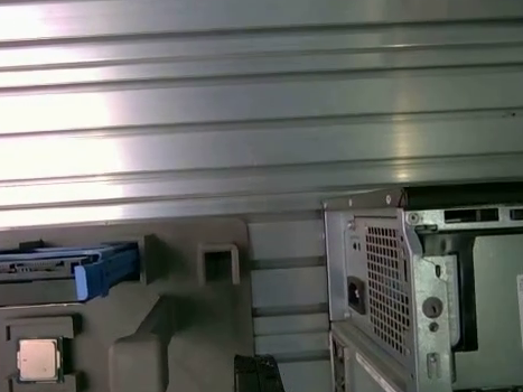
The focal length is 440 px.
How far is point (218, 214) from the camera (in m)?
0.374
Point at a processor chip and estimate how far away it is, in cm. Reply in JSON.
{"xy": [40, 357], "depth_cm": 34.7}
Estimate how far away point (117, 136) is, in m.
0.375
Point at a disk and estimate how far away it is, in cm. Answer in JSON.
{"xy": [29, 269], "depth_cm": 21.8}
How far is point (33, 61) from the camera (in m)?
0.376
